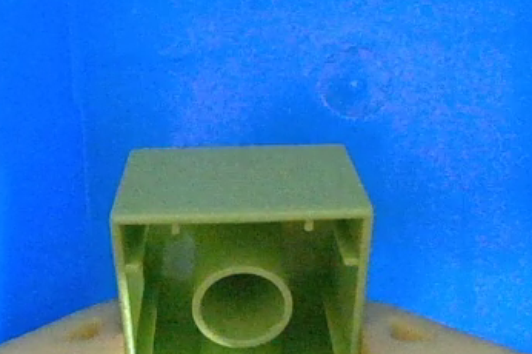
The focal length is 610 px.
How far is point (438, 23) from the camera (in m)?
0.130
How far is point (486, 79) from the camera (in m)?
0.129
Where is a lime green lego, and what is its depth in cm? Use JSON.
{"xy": [242, 243], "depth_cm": 8.6}
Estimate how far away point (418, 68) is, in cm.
13.0
